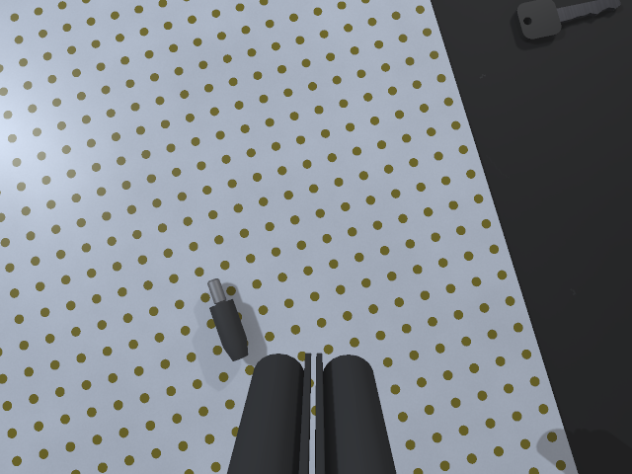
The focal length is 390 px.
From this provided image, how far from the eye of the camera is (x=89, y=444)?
17.2cm

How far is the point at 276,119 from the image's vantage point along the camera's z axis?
0.186 m

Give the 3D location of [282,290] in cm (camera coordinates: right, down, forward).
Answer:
(-1.5, 2.4, 17.8)

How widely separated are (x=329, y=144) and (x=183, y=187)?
0.071m

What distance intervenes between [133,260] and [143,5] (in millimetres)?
124

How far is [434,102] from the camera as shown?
186mm

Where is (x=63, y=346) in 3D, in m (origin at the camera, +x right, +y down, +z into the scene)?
(-0.113, 0.049, 0.177)

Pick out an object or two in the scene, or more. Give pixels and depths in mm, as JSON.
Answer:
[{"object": "key", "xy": [552, 17], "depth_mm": 187}, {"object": "plug", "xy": [227, 322], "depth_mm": 166}]

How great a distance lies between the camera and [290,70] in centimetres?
18.8

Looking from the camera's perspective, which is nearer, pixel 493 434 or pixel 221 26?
pixel 493 434

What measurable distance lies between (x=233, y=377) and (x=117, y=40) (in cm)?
16.9

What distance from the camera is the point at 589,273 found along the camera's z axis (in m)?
0.178

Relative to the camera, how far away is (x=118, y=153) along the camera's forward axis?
0.607 feet

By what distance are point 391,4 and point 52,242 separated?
0.196 m

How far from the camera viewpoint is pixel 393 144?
0.184 meters

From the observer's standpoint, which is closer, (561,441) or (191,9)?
(561,441)

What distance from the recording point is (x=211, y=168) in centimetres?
18.4
